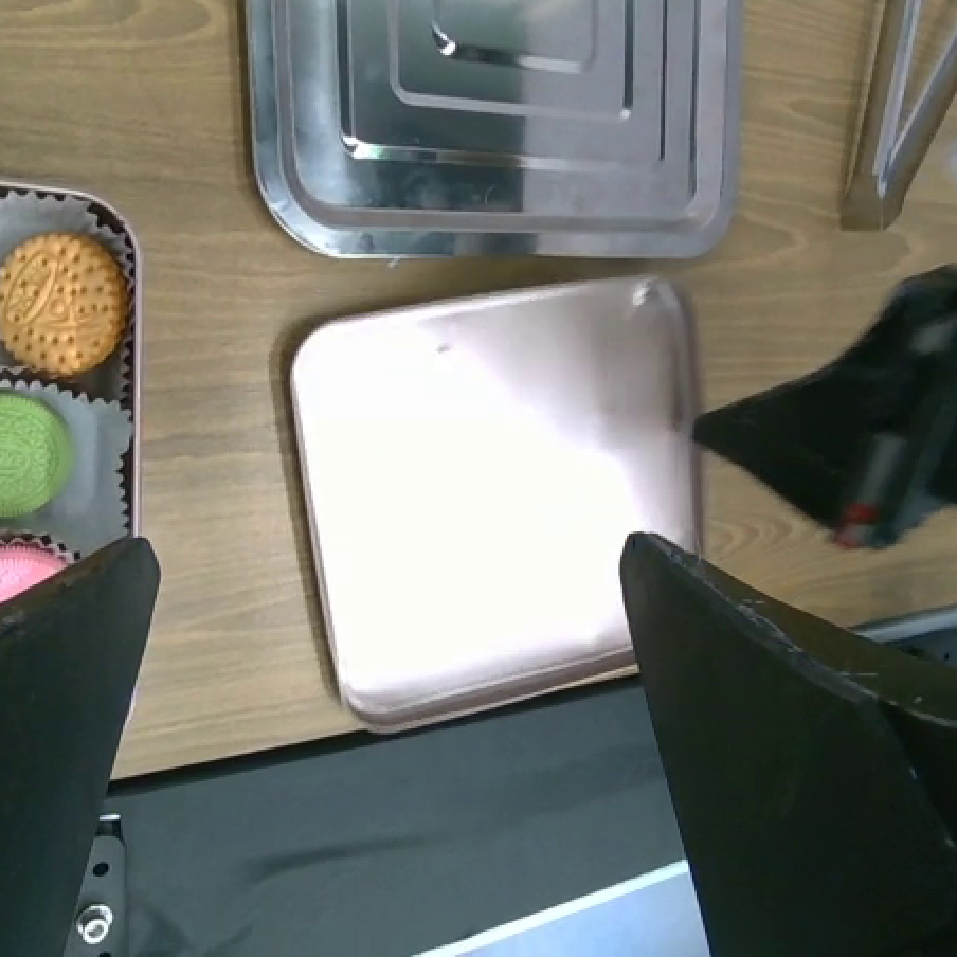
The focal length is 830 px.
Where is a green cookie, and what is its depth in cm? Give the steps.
Pixel: (3, 447)
Endpoints: (3, 392), (3, 517)
Span in the image = 517 − 392 = 125 px
Actual span ≈ 4.3 cm
Depth = focal length × actual span / span in the image = 830 × 4.3 / 125 = 28.6 cm
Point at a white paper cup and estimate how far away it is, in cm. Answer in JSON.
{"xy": [87, 513], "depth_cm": 29.7}
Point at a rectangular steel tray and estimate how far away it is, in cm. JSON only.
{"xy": [464, 98], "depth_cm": 35.7}
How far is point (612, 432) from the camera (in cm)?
42.0
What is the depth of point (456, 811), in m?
0.406
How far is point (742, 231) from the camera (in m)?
0.443
